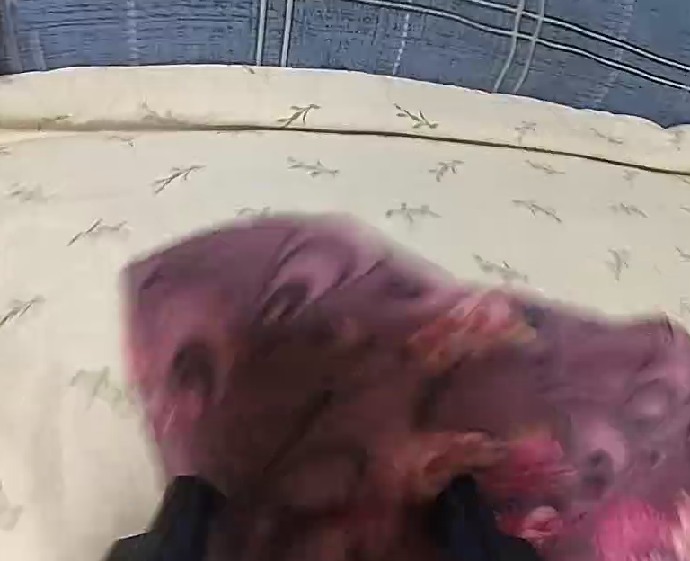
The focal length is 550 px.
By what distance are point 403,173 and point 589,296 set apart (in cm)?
11.6

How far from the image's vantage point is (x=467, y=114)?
31.2 centimetres

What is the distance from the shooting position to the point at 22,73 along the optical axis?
24.1 centimetres

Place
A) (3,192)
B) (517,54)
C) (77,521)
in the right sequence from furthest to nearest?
(517,54) > (3,192) > (77,521)

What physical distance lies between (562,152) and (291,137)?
173mm

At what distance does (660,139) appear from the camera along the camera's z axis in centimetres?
35.2

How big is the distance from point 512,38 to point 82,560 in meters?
0.33

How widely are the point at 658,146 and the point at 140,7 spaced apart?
0.35 m

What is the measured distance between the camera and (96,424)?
0.17 m

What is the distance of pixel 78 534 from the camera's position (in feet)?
0.47

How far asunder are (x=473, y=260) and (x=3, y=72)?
0.866 ft

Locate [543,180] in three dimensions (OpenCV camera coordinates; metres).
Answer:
(0.119, -0.062, 0.314)

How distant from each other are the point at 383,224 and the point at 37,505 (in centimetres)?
19.2

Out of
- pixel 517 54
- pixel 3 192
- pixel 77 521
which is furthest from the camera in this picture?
pixel 517 54

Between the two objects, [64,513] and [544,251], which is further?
[544,251]

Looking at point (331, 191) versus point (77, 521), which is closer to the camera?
point (77, 521)

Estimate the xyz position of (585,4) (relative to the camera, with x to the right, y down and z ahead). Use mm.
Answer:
(147, -174, 288)

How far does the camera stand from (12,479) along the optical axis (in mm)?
151

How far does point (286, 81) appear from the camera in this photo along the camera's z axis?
283 millimetres

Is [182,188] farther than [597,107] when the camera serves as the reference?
No

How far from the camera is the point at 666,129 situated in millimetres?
358

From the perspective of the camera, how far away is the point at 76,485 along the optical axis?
0.508 ft

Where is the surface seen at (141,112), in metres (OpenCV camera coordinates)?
(-0.106, -0.091, 0.268)
